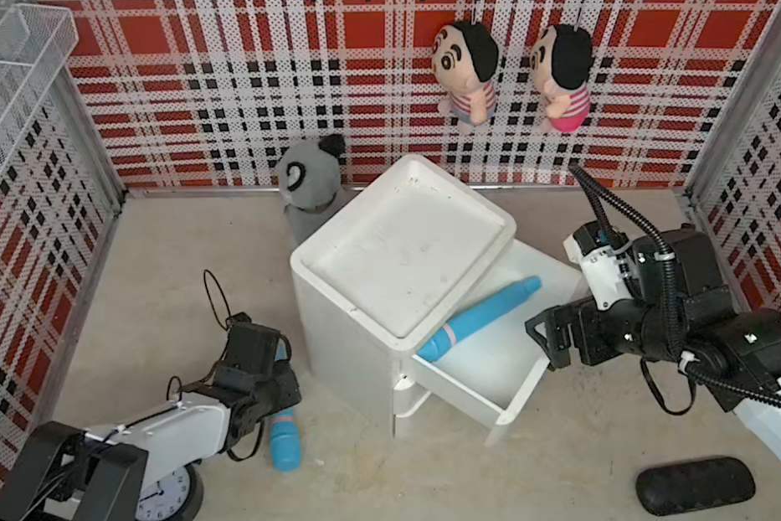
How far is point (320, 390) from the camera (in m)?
0.952
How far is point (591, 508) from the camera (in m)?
0.858
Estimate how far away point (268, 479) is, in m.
0.875
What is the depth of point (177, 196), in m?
1.274
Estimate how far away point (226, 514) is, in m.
0.858
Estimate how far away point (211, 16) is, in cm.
98.3
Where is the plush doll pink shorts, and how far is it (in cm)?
(562, 55), 95.4 cm
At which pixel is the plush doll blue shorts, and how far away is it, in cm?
(464, 52), 93.1 cm
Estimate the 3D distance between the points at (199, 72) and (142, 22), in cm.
12.2
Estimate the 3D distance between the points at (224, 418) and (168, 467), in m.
0.092
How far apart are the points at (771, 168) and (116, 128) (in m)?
1.173
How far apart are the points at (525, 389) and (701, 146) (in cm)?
74.7
